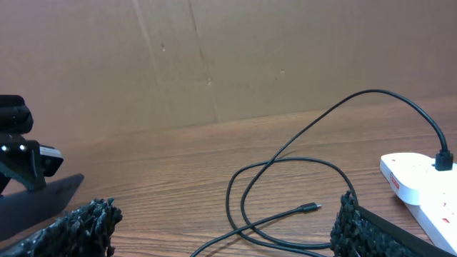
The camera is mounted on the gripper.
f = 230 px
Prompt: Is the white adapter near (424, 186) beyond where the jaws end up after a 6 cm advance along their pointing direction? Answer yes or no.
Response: Yes.

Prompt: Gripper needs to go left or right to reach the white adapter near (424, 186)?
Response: right

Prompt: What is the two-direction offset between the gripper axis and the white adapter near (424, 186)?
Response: Right: 21.4 cm, then down: 9.1 cm.

